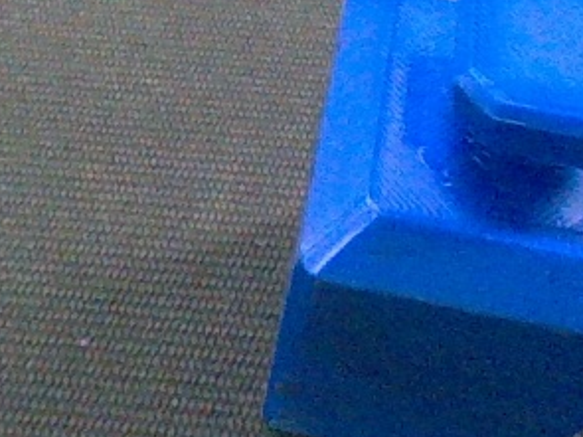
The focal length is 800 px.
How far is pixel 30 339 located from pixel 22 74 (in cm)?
6.8

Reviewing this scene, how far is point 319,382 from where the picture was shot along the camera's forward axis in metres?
0.115

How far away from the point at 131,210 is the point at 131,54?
45 millimetres

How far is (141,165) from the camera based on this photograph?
0.576 ft

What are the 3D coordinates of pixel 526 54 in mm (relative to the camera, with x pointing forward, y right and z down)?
(78, 23, -16)

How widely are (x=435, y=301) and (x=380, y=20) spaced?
3.6 cm

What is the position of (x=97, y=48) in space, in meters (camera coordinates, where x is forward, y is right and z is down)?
(0.192, -0.048, -0.042)

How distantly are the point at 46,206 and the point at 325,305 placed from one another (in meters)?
0.098

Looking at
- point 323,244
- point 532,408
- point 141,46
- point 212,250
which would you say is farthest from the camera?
point 141,46

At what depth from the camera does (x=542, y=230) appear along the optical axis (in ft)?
0.276

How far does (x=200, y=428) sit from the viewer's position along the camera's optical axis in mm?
147

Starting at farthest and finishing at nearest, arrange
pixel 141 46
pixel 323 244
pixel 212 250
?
pixel 141 46 > pixel 212 250 > pixel 323 244

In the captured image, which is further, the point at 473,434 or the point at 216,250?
the point at 216,250

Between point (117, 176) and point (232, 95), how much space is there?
35 millimetres

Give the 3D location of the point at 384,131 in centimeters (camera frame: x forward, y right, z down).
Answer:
(8.8, 1.0, -1.0)

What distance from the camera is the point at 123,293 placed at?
0.159 metres

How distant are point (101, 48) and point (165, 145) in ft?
0.111

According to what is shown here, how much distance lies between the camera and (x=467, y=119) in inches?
3.09

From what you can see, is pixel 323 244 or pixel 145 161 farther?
pixel 145 161

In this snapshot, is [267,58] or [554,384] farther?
[267,58]

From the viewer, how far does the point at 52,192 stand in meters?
0.170

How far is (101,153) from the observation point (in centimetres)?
17.6

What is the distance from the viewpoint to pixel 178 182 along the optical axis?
0.174 metres
